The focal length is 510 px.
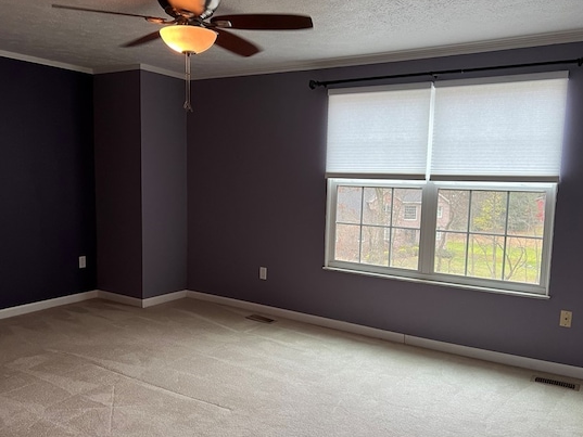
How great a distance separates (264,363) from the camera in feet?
11.8

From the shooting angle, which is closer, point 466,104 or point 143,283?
point 466,104

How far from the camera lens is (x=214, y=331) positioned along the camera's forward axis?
429 centimetres

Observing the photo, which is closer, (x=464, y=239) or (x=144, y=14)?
(x=144, y=14)

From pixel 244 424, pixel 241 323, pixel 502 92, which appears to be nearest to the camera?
pixel 244 424

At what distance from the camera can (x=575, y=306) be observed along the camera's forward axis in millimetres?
3465

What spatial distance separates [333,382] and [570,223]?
75.3 inches

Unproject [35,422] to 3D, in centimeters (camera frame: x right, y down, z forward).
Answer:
(-137, 109, 269)

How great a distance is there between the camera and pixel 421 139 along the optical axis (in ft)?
13.0

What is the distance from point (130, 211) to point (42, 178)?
32.9 inches

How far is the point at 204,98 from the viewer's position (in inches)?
201

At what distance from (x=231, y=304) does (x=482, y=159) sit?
2721 mm

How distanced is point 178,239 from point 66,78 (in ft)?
6.12

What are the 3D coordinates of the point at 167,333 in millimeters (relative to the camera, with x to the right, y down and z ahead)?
(-1025, 953, 4196)

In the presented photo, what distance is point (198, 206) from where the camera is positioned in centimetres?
526

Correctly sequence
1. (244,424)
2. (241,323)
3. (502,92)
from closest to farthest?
(244,424) → (502,92) → (241,323)

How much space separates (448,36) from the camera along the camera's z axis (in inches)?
137

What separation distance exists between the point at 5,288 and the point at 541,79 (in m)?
4.60

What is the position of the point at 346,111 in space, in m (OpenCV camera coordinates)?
(0.46, -0.89, 4.28)

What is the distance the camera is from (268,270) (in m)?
4.84

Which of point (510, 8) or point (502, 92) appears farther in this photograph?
point (502, 92)

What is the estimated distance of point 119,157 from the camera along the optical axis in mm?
4952

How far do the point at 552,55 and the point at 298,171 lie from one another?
7.03ft
